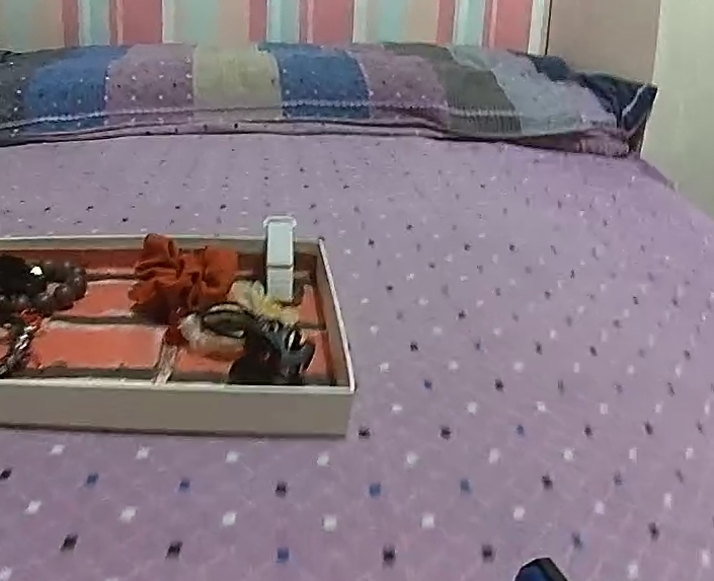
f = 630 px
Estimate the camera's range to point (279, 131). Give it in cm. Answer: approx. 114 cm
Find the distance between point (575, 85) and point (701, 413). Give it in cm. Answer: approx. 117 cm
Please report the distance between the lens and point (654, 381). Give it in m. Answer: approx. 0.47 m
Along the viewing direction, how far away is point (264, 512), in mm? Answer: approx. 310 mm
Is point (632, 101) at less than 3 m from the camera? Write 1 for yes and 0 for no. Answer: 1
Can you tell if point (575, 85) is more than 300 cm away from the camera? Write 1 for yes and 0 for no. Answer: 0
